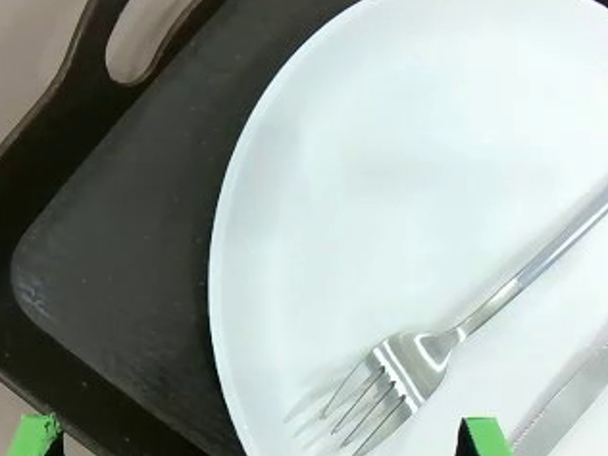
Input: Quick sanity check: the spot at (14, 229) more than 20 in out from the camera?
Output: nope
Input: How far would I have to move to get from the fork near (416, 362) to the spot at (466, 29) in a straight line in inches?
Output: 5 in or so.
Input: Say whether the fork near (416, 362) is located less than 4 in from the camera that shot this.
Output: nope
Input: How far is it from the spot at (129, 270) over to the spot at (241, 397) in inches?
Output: It's about 2 in.
